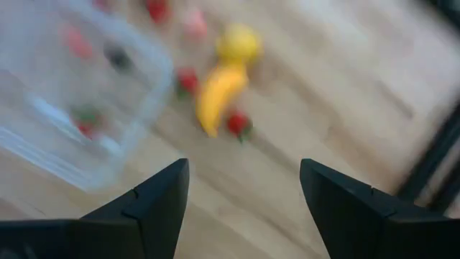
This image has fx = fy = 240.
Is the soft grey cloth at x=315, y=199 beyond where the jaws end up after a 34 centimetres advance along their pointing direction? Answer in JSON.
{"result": null}
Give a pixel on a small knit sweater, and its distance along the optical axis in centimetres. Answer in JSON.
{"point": null, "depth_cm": null}
